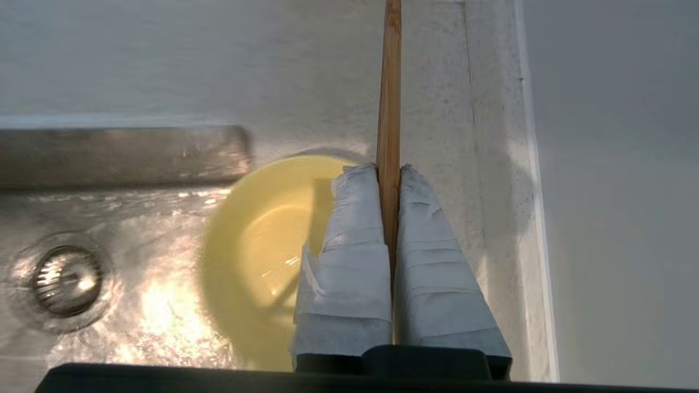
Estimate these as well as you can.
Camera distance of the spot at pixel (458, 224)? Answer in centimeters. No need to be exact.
That's 25 cm.
